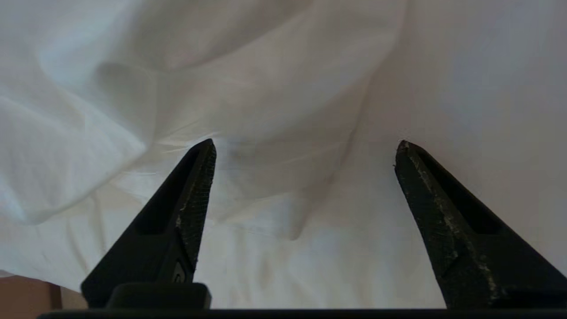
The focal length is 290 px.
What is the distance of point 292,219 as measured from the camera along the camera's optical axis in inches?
6.17

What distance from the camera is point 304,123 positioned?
14.2 centimetres

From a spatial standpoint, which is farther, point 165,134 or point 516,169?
point 165,134

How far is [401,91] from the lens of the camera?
0.13 meters

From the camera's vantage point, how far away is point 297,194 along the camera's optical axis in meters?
0.15

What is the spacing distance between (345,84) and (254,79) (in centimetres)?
4.4

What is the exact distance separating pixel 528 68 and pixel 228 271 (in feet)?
0.60

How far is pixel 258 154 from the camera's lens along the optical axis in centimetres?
15.0

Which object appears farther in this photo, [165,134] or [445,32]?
[165,134]

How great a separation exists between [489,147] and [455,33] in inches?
1.93

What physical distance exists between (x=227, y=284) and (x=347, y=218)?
3.83 inches

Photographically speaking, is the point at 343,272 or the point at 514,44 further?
the point at 343,272

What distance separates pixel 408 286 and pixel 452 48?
0.360ft

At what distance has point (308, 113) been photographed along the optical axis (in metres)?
0.14

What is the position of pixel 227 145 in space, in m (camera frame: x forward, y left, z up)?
(0.150, 0.030, 0.008)

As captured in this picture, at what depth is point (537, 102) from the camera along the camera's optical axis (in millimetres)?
109

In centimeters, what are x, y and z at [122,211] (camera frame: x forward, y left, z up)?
(22.0, 12.4, -3.8)

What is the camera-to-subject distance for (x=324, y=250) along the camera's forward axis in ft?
0.50

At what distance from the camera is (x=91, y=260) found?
0.26 m

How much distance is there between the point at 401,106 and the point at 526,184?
0.188 ft

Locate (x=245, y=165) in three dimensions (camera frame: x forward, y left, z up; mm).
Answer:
(152, 20, -2)
